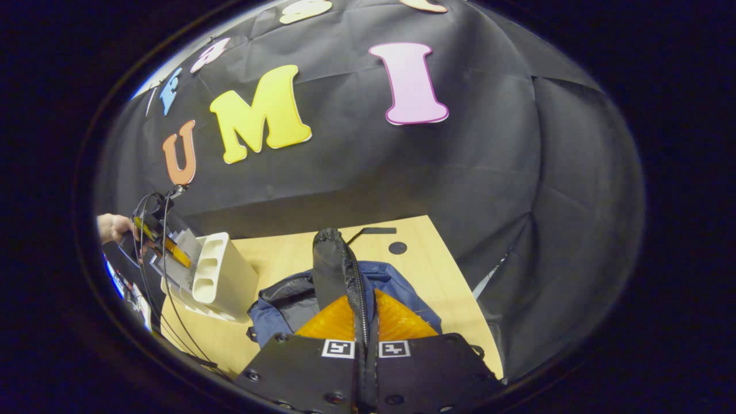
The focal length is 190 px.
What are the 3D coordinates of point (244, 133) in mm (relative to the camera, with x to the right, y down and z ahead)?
(-392, -340, 461)

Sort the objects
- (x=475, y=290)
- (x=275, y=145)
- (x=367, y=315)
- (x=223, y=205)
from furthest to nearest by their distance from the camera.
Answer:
(x=475, y=290), (x=223, y=205), (x=275, y=145), (x=367, y=315)

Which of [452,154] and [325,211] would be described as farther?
[325,211]

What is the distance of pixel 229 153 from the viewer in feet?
1.647

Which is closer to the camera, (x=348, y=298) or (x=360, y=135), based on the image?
(x=348, y=298)

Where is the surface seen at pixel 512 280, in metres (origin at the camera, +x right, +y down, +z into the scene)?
(0.706, 0.303, 0.666)

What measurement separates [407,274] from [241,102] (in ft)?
2.607

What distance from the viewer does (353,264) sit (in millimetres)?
138

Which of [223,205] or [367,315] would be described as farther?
[223,205]

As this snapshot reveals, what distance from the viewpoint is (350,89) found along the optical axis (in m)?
0.382

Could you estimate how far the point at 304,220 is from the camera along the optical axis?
26.46 inches

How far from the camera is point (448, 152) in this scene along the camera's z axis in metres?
0.493

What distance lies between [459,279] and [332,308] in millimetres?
432

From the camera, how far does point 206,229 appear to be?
2.091 feet

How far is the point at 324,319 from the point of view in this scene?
0.312 feet

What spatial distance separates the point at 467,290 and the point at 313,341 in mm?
451

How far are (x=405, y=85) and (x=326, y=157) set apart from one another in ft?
1.066

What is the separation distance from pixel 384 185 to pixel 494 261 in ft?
2.364

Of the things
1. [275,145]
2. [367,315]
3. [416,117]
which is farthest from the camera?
[275,145]

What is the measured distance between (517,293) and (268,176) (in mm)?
1172

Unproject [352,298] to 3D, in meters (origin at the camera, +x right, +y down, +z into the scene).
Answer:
(-0.007, 0.054, 0.115)

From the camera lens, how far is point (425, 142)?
0.476m

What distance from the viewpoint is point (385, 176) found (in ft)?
1.828
